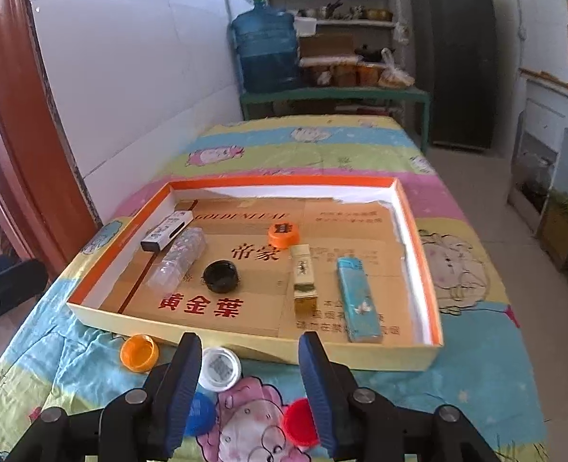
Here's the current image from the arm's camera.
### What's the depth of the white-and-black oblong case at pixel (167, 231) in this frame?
Roughly 30.0 cm from the viewpoint.

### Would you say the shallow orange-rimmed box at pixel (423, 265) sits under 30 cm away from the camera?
yes

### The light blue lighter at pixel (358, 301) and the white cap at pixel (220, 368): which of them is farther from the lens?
The more distant is the light blue lighter.

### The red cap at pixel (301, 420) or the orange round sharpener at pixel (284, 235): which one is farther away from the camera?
The orange round sharpener.

